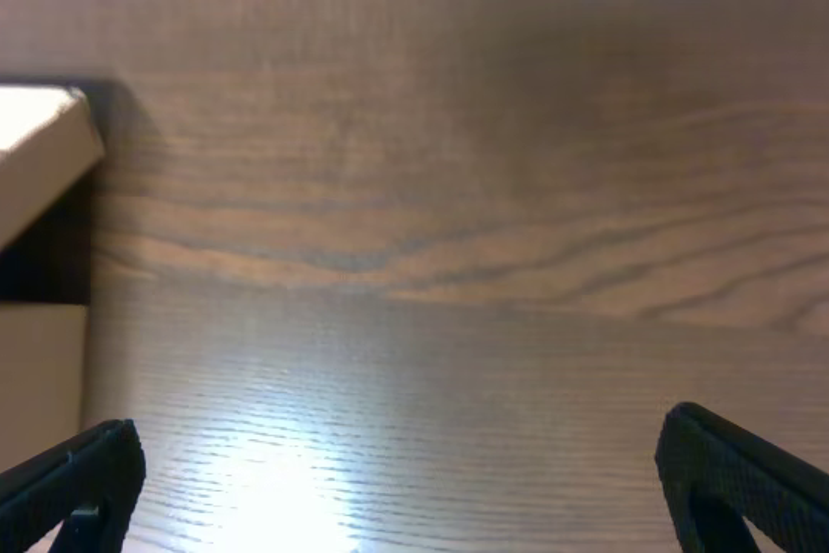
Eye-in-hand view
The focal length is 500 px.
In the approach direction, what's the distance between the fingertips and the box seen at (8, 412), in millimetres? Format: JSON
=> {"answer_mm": 130}
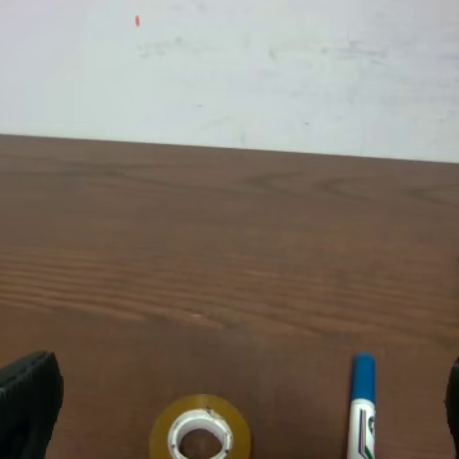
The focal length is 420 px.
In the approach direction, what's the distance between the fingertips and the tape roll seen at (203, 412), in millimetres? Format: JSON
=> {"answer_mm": 98}
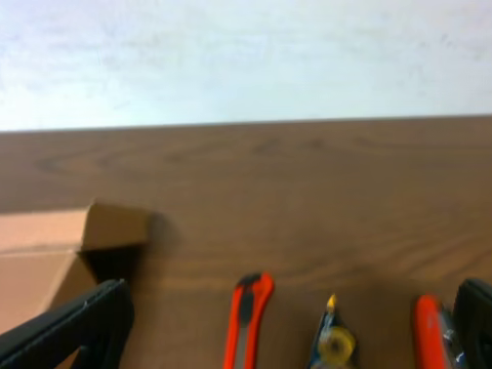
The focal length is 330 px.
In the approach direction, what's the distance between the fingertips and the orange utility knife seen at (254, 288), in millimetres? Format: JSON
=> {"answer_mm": 181}
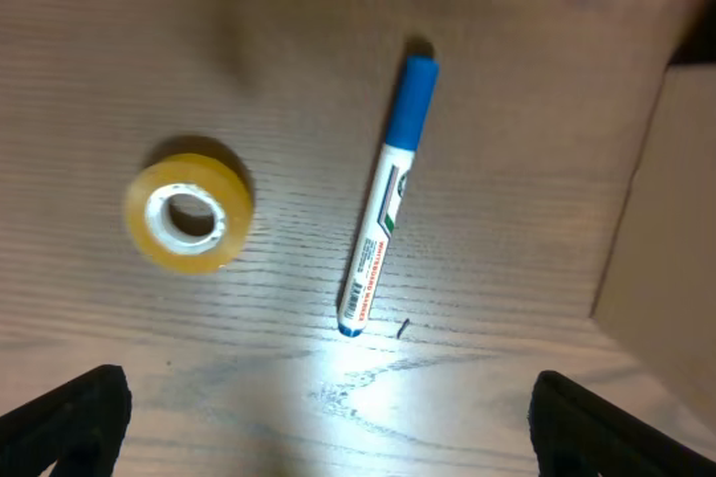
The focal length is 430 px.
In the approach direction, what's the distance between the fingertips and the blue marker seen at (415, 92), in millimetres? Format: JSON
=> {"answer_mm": 120}
